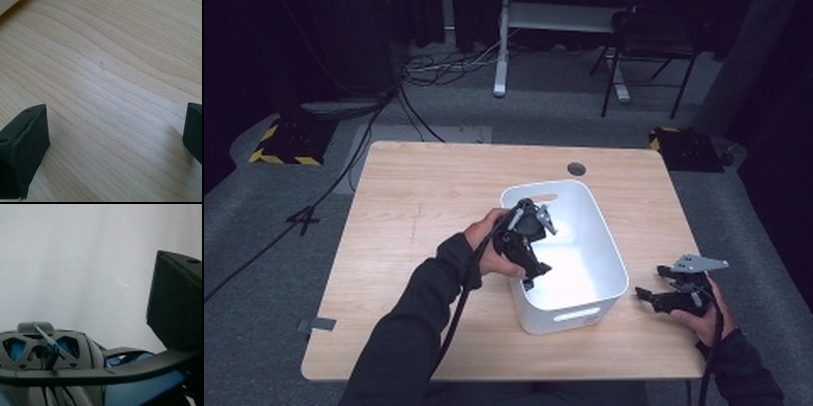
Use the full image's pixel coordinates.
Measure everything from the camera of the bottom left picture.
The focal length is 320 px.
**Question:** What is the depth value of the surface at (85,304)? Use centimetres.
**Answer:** 22.3 cm

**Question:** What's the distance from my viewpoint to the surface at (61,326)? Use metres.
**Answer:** 0.218 m

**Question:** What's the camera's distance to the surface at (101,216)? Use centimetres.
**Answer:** 23.6 cm

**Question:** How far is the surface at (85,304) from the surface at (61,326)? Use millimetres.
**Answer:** 22 mm

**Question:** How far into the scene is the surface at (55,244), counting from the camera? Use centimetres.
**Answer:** 22.7 cm

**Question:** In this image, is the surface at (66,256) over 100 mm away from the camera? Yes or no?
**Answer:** yes

